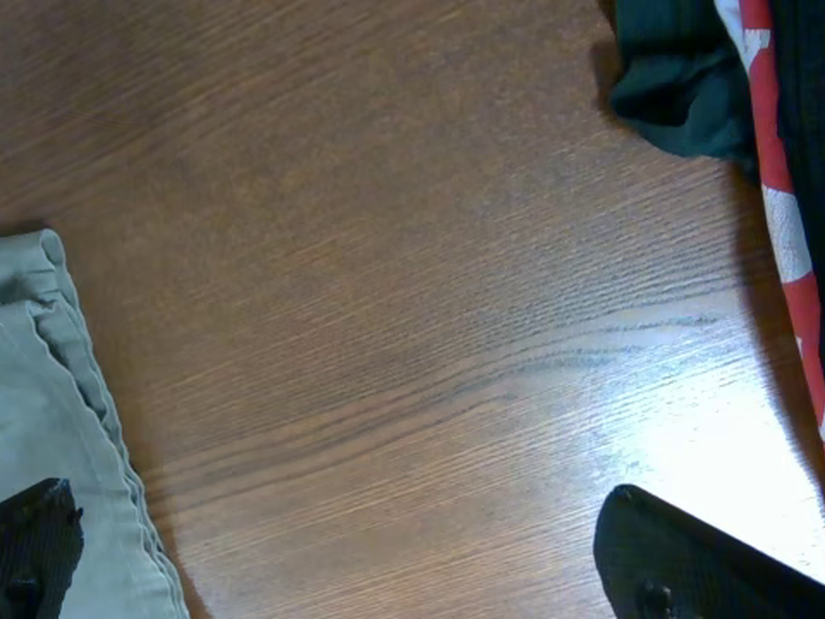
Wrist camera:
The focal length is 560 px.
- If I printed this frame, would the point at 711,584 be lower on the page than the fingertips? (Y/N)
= Y.
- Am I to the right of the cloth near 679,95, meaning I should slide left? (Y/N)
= N.
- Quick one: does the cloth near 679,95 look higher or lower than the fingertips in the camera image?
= Higher.
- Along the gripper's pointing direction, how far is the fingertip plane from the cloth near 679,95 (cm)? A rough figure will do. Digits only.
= 17
